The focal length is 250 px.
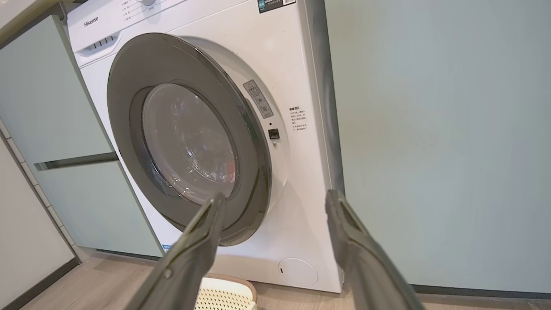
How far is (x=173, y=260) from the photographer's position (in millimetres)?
71

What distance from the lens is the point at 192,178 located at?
0.677 meters

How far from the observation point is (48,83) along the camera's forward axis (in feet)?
2.201

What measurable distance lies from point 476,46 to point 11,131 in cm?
135.4

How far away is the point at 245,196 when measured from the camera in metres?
0.560

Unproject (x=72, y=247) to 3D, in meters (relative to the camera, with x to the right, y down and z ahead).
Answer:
(-0.917, 0.420, 1.068)

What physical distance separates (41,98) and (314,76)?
32.23 inches

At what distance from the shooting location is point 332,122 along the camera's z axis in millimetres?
481

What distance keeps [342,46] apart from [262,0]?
157 millimetres

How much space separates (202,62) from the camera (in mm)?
457

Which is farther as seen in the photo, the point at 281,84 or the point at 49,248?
the point at 49,248

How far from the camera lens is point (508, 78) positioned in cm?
36.8

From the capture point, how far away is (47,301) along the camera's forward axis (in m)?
0.876

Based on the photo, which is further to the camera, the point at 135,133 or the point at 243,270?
the point at 243,270

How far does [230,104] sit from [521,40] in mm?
474

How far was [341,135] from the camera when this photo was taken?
475 mm

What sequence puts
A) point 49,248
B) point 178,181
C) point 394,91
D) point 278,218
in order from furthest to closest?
point 49,248
point 178,181
point 278,218
point 394,91

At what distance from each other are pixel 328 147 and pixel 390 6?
258 millimetres

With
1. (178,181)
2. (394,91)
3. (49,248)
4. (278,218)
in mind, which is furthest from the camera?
(49,248)

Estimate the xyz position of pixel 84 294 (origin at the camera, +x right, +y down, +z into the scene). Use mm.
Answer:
(-707, 519, 869)

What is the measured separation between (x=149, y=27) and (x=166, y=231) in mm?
587

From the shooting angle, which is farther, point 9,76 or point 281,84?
point 9,76

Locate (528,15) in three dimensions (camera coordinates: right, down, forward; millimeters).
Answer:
(360, -200, 332)
